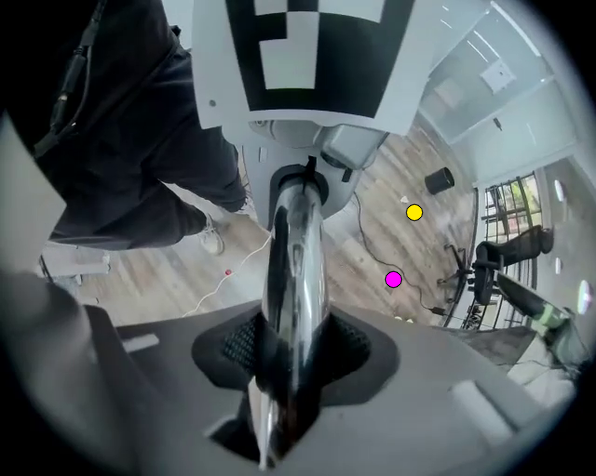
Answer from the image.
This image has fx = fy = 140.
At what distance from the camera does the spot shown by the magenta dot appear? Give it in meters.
~0.933 m.
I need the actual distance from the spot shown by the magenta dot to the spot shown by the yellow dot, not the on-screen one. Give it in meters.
~0.645 m.
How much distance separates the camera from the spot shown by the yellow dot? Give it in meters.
~1.050 m.
